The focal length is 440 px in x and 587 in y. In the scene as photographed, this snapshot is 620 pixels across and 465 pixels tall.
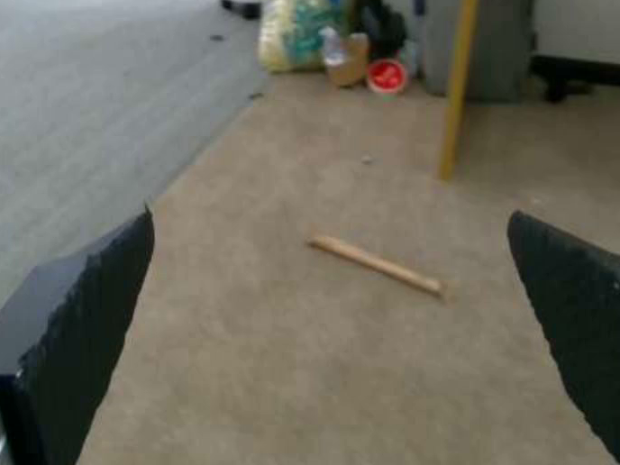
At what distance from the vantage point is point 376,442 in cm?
54.0

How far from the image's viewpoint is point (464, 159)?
1.021m

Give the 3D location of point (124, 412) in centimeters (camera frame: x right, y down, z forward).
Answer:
(-24.4, 17.7, 56.7)

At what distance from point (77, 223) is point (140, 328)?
0.310 m

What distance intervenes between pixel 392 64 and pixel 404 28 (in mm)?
131

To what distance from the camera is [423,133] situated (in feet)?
3.640

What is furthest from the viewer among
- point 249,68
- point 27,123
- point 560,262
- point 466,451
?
point 249,68

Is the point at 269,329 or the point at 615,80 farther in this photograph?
the point at 615,80

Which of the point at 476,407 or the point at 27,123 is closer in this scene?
the point at 476,407

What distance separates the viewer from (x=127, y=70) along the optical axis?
1457mm

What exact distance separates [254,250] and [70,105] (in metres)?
0.816

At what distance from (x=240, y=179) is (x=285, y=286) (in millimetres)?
302

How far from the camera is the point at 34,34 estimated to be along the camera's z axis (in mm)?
1732

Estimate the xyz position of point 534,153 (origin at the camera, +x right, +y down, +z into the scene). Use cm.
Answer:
(52.9, -14.0, 103.9)

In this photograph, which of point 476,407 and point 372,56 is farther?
point 372,56

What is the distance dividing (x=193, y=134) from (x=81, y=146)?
0.278 metres

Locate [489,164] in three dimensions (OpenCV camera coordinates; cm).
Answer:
(40.7, -11.6, 100.1)

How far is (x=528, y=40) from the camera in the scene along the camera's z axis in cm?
119.6

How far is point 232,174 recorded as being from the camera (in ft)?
3.220

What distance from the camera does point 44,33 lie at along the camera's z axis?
175.2 centimetres

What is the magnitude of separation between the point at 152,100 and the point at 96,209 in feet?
1.513

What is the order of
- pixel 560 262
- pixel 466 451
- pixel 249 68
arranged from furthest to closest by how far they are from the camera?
pixel 249 68 > pixel 466 451 > pixel 560 262

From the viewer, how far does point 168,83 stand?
1.367 metres
